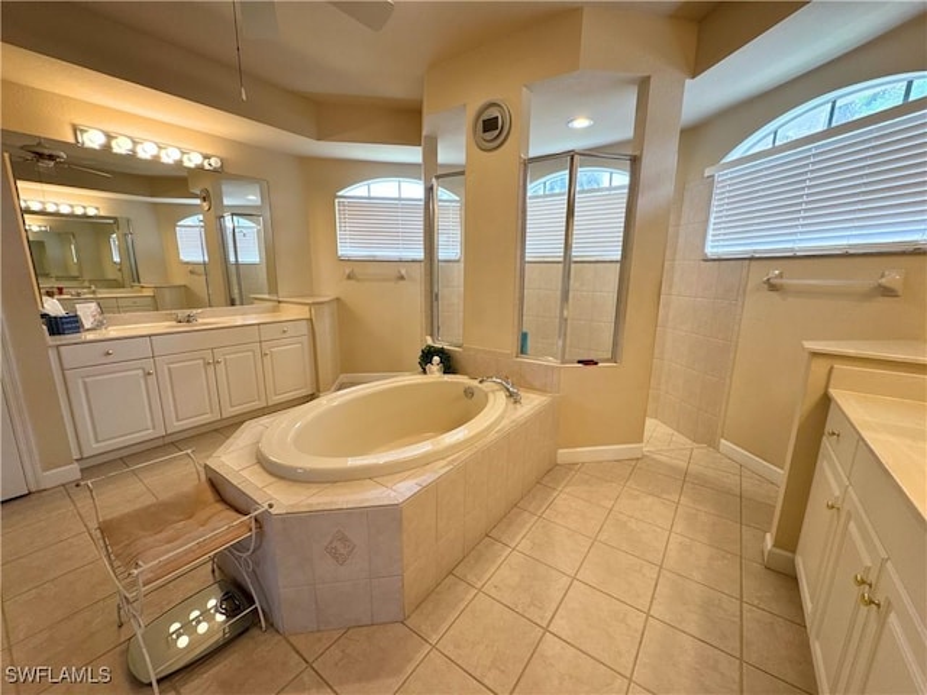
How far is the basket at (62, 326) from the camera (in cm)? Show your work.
Edge pixels: (45, 325), (81, 324)
Physical size: about 21.5 cm
Apparent size = sqrt((81 - 45)^2 + (325 - 324)^2) = 36 px
Focal length: about 370 px
Depth = focal length * physical size / apparent size = 370 * 21.5 / 36 = 221.0 cm
